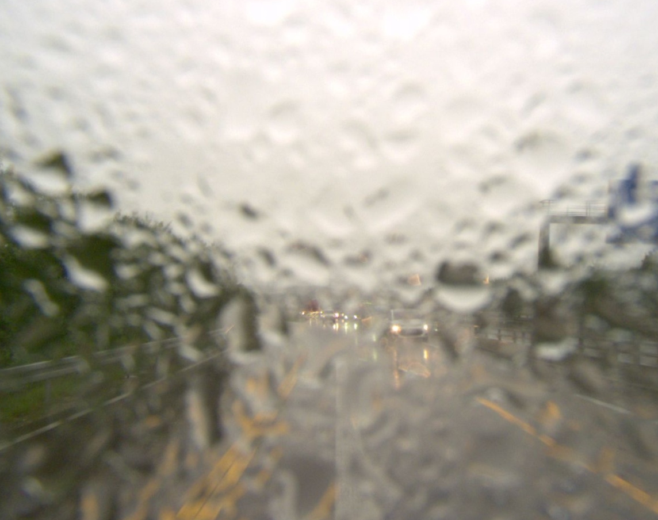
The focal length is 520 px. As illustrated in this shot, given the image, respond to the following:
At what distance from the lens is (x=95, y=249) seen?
73.0ft

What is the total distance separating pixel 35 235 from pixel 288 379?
31.5 feet

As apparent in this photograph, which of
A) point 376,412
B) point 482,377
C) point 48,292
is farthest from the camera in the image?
point 48,292

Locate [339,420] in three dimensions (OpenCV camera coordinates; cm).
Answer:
(16, 259, 816)

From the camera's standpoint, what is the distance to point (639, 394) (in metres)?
9.11

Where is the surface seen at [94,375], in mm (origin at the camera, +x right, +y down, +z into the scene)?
(-5512, 2739, 12174)

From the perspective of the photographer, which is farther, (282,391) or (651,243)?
(651,243)

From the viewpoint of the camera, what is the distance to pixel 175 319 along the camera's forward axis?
98.0ft

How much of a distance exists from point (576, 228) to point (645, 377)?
97.7 feet

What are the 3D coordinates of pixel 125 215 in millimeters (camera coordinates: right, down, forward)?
(-10046, -2033, 26439)

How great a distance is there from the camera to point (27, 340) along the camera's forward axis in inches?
605

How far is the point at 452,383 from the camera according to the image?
11.8m

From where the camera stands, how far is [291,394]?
10442 millimetres

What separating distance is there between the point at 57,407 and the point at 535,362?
1178cm

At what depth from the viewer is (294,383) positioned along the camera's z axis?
11.9 metres

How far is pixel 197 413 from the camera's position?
28.5ft

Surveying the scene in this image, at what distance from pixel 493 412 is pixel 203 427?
465 cm

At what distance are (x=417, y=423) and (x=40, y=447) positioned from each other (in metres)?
5.30

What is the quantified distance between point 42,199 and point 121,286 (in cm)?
483

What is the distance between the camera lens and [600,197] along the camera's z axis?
3536cm

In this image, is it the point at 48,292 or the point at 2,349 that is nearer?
the point at 2,349

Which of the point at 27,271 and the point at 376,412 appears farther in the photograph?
the point at 27,271

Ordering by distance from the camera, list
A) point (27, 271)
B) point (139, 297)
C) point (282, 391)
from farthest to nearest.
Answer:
point (139, 297) → point (27, 271) → point (282, 391)
